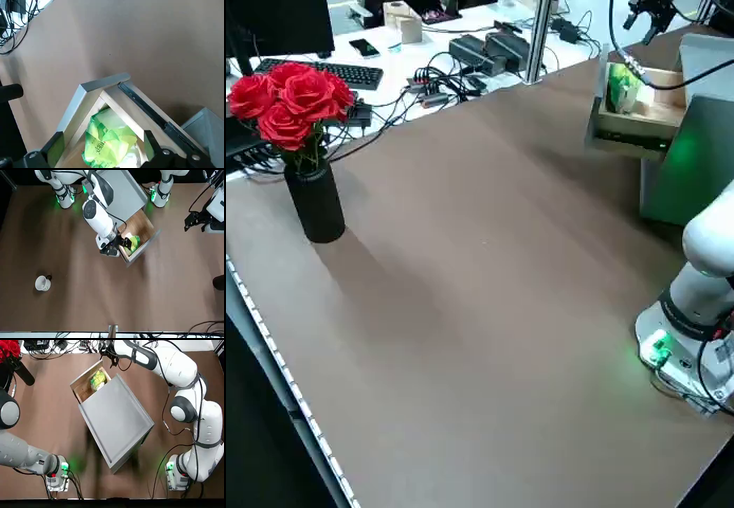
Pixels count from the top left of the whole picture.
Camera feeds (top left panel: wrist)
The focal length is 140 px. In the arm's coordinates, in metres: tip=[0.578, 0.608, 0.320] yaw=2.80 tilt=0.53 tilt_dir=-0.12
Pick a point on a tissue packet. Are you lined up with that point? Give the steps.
Tissue packet: at (107, 139)
Where the gripper would land: (128, 110)
Offset right in the picture ~ -0.025 m
Offset up in the picture ~ -0.046 m
Picture right, in the arm's axes = (cos(yaw), sin(yaw)) = (cos(2.80), sin(2.80)) = (-0.942, 0.335)
Picture up, in the arm's axes = (-sin(yaw), cos(yaw)) = (-0.335, -0.942)
Move = offset right * picture right + offset up * picture up = -0.025 * (-0.942, 0.335) + (-0.046) * (-0.335, -0.942) = (0.039, 0.035) m
Target = tip + move = (0.578, 0.608) + (0.039, 0.035) = (0.617, 0.643) m
Distance to move = sqrt(0.039**2 + 0.035**2) = 0.052 m
Lined up (within 0.02 m)? 0.052 >= 0.02, so no
